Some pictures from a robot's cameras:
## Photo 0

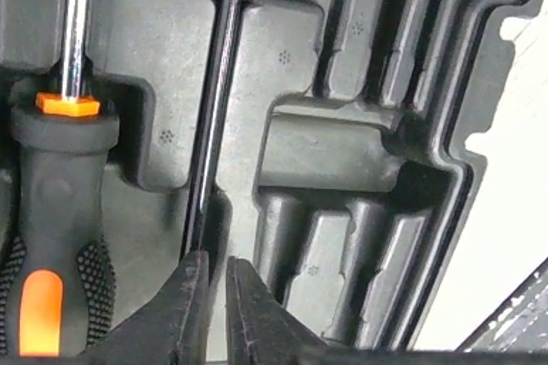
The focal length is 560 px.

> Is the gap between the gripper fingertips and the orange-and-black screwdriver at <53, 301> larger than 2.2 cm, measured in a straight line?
Yes
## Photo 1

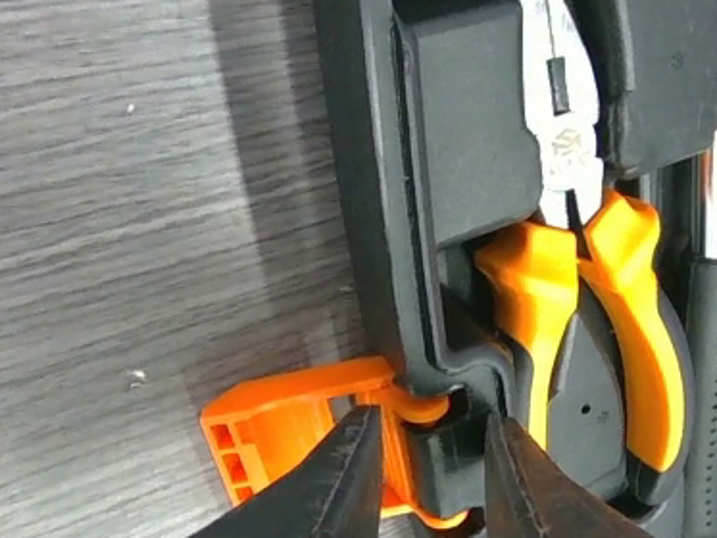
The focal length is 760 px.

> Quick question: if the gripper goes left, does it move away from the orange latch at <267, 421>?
No
